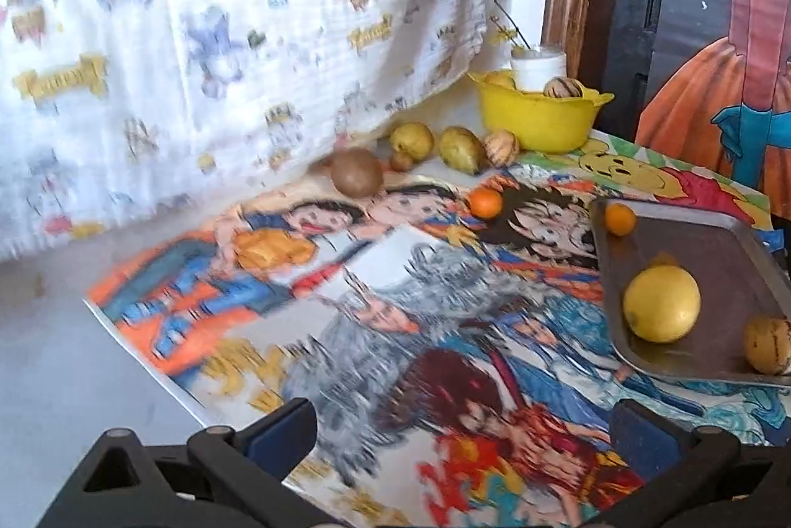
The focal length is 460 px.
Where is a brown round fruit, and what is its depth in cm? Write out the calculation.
Location: (357, 171)
Edge pixels: (330, 173), (382, 173)
Size in the image = 382 - 330 = 52 px
Actual size: about 5.5 cm
Depth = focal length * actual size / size in the image = 460 * 5.5 / 52 = 48.7 cm
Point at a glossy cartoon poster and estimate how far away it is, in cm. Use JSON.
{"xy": [348, 295], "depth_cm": 32.8}
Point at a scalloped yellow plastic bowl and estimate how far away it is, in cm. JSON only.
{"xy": [543, 118], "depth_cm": 59.7}
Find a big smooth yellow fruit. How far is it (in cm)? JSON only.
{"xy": [662, 303], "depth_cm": 29.5}
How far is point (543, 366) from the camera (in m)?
0.282
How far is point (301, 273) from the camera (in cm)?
34.7
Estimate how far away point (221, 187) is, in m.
0.346
